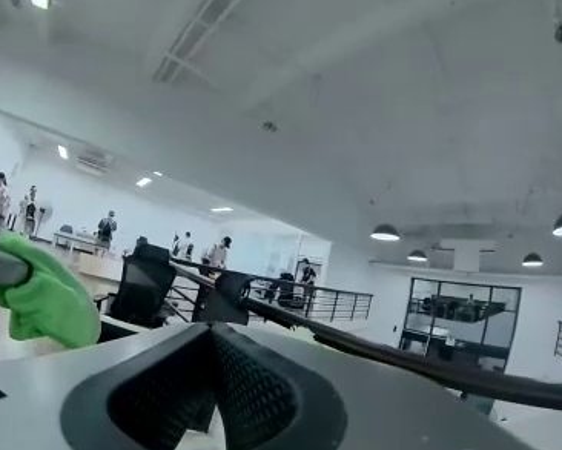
What distance is the point at (390, 306) from the camera at?
7.74 metres
The point at (105, 123) from the point at (152, 74), distance?
0.98 metres
How far back from the lens is the point at (333, 232)?
5.60 metres
I'm trying to tell which is farther from the camera, the point at (415, 304) or the point at (231, 36).
the point at (415, 304)
